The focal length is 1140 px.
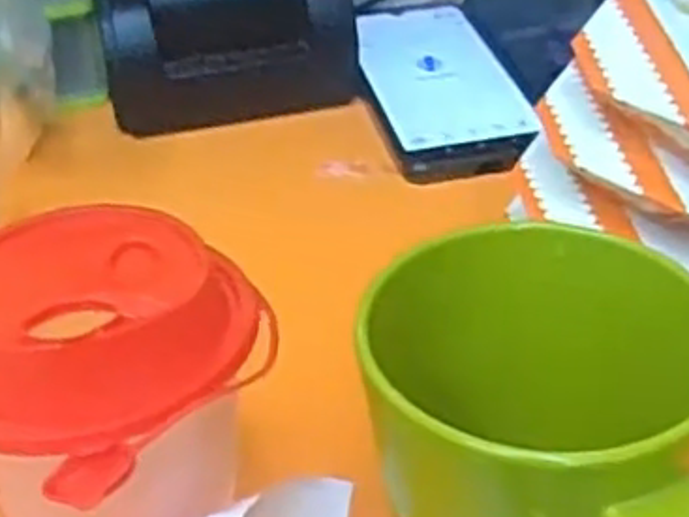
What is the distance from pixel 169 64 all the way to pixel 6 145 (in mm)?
112

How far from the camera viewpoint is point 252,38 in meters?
0.575

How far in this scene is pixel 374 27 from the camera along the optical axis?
65.6cm

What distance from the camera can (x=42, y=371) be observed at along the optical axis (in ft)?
0.851

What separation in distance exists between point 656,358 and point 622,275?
0.091 feet

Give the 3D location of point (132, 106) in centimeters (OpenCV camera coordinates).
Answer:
(-10.8, -7.8, 57.7)

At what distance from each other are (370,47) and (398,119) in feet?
0.276

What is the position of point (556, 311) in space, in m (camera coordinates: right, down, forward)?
(0.059, 0.015, 0.321)

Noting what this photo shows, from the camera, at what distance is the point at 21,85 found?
49.1 centimetres

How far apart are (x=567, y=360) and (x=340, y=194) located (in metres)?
0.217

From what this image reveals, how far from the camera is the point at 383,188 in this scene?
529mm

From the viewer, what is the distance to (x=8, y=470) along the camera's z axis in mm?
294

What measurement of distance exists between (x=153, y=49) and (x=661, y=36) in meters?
0.273

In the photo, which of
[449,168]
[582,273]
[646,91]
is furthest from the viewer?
[449,168]

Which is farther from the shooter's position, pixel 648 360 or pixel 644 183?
pixel 644 183

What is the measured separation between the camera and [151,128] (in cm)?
58.3

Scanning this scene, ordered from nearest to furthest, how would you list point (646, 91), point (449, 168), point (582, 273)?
point (582, 273) < point (646, 91) < point (449, 168)

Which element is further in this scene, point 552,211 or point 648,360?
point 552,211

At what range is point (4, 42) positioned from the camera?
46.0 cm

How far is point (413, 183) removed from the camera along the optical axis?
20.92 inches

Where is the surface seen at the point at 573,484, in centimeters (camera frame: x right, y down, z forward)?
(5.5, 5.4, 27.6)

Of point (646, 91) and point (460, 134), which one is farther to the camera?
point (460, 134)

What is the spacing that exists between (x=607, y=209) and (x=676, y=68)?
0.051 m
